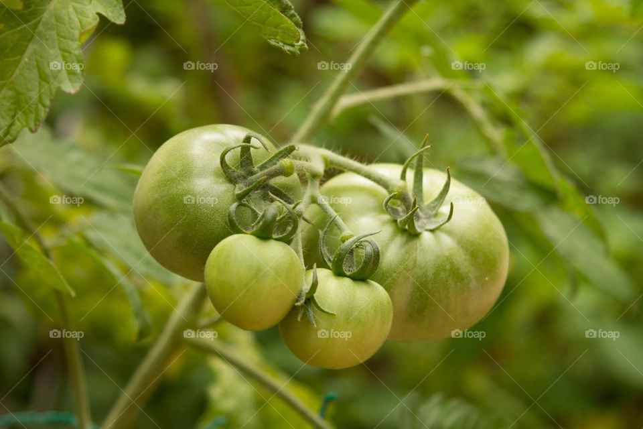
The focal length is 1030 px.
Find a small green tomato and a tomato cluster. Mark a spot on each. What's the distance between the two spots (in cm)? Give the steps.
Small green tomato: at (341, 326), depth ≈ 30.9 cm
Tomato cluster: at (359, 267), depth ≈ 31.4 cm
Offset in the image plane ≈ 1.8 cm
Depth offset = 31.4 - 30.9 = 0.5 cm
Straight-line distance = sqrt(offset in the image plane^2 + depth offset^2) = sqrt(1.8^2 + 0.5^2) = 1.9 cm
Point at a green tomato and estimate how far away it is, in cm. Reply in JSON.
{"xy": [426, 259], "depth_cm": 34.2}
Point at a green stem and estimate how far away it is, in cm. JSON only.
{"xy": [396, 92], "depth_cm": 46.5}
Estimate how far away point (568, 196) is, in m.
0.41
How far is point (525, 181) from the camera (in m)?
0.45
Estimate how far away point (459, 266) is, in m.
0.35
